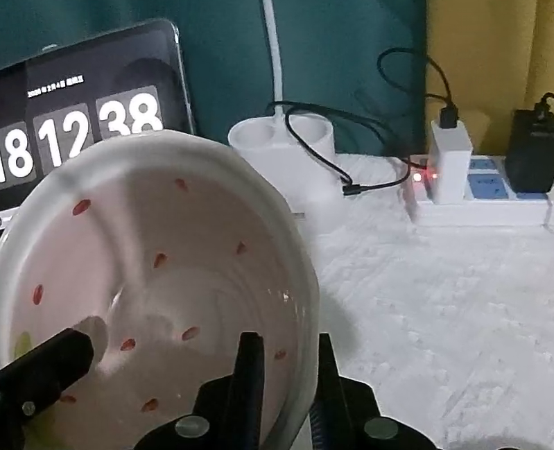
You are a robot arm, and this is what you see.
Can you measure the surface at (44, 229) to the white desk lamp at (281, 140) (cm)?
roughly 24.2 cm

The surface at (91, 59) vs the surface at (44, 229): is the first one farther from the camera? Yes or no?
Yes.

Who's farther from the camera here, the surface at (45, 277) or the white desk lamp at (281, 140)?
Probably the white desk lamp at (281, 140).

